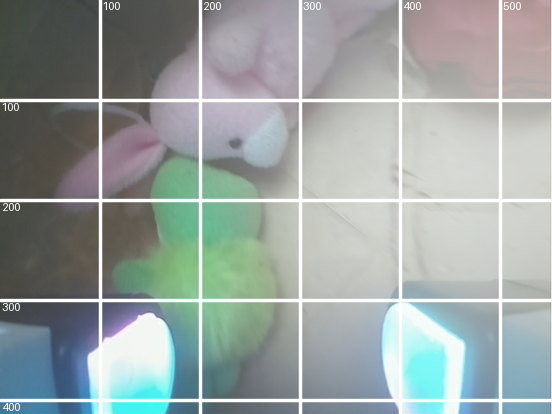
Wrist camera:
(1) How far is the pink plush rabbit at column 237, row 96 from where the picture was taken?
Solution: 7.9 cm
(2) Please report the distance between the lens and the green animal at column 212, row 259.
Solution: 8.3 cm
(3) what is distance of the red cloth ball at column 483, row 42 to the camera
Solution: 6.8 cm
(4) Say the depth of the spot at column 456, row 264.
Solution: 8.6 cm
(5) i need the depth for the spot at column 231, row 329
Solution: 7.8 cm
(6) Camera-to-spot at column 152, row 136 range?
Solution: 8.6 cm
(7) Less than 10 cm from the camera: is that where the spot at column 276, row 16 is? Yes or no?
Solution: yes
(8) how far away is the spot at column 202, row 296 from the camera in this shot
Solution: 7.8 cm
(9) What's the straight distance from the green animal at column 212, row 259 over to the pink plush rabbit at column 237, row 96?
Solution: 4.7 cm
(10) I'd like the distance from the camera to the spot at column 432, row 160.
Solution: 9.6 cm
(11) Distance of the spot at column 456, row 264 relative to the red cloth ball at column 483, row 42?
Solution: 6.4 cm
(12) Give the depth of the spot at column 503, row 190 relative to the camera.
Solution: 8.6 cm
